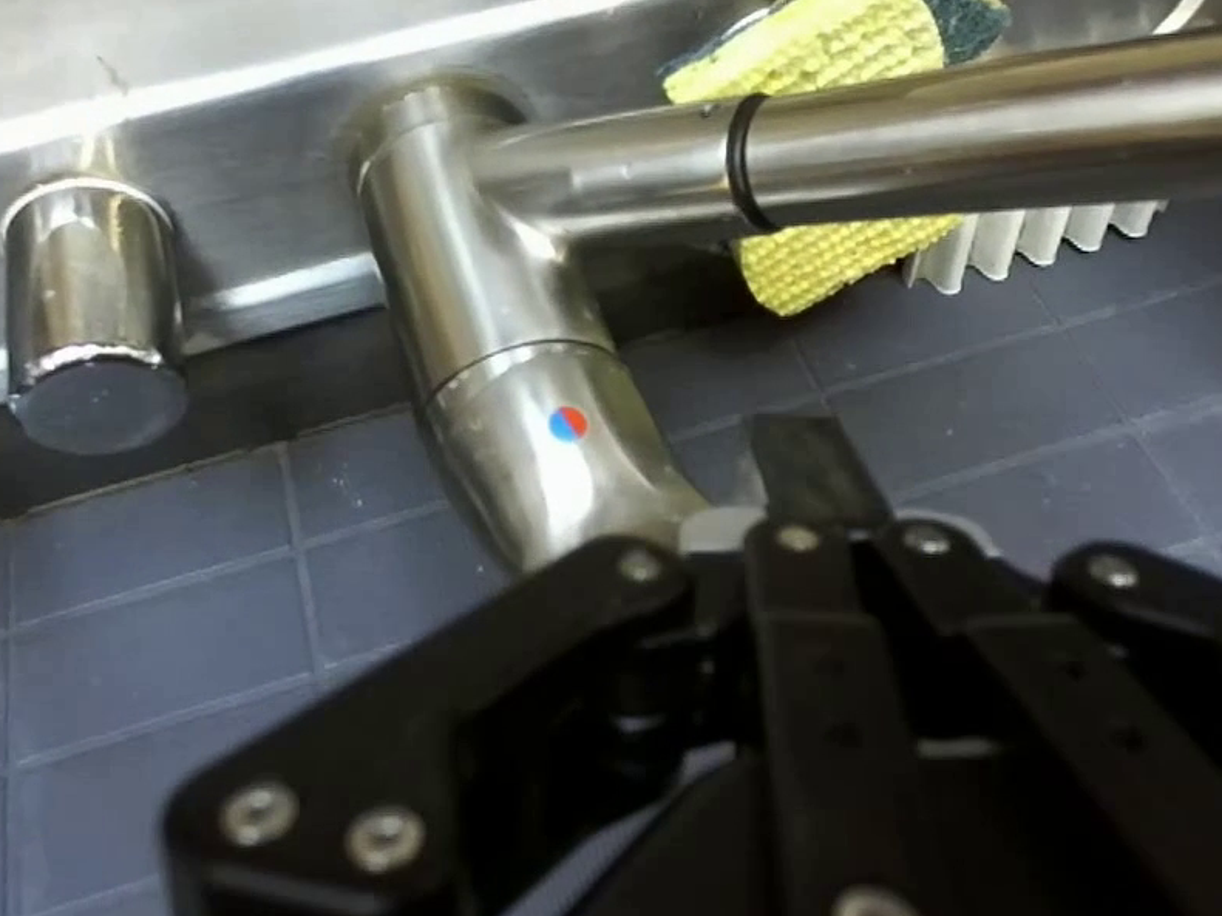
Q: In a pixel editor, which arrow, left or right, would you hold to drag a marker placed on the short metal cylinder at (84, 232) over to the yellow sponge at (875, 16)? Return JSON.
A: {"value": "right"}
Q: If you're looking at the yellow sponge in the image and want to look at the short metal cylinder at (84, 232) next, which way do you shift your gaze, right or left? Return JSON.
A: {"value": "left"}
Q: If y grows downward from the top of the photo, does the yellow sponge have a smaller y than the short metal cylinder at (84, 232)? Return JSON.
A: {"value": "yes"}
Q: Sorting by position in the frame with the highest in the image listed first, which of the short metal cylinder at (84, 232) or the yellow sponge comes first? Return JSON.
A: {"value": "the yellow sponge"}
